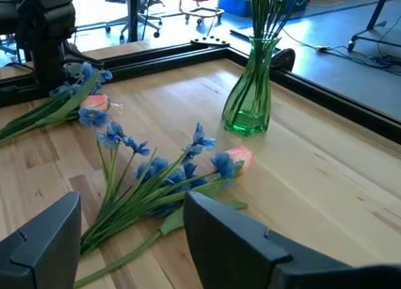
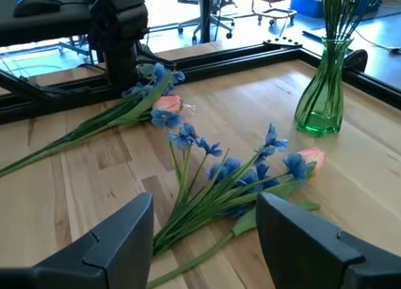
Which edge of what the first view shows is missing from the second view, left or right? right
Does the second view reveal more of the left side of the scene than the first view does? yes
